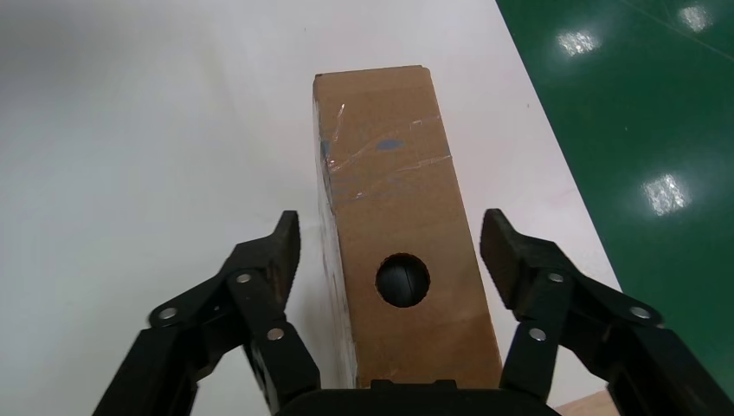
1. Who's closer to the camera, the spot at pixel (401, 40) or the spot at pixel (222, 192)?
The spot at pixel (222, 192).
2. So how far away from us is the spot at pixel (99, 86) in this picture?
39.0 cm.
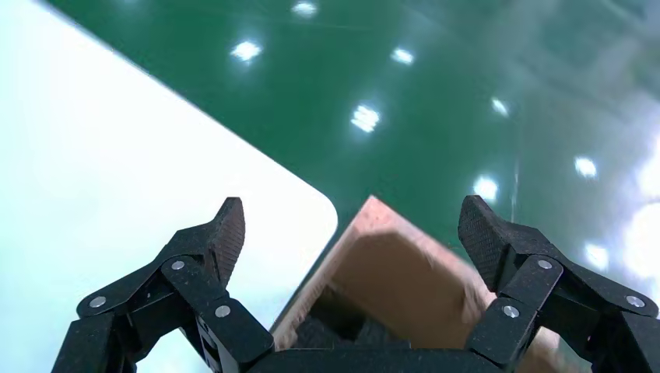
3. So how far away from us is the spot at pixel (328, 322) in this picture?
38.9 cm.
